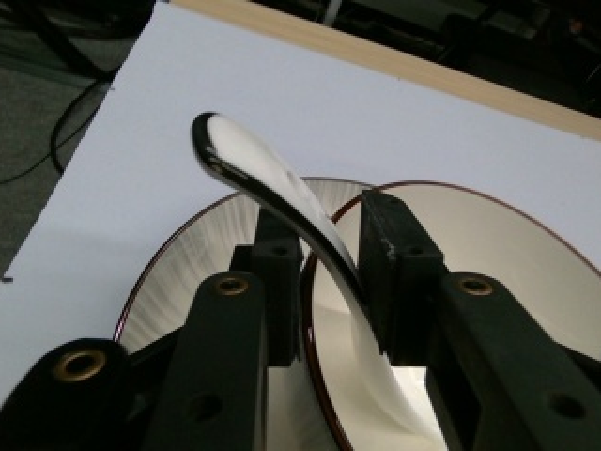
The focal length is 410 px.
### Estimate how far from the lens the bowl at (489,254) is. Reply in plain English.
The distance from the camera to the bowl at (489,254) is 14.7 centimeters.

### I'd like the distance from the camera to the ribbed plate at (207,247). Reply in plain English.
Measured from the camera, the ribbed plate at (207,247) is 15.2 centimeters away.

### From where this photo was taken, how far away is point (323,64)? Reply in plain English.
The distance between the lens and point (323,64) is 31.3 centimeters.

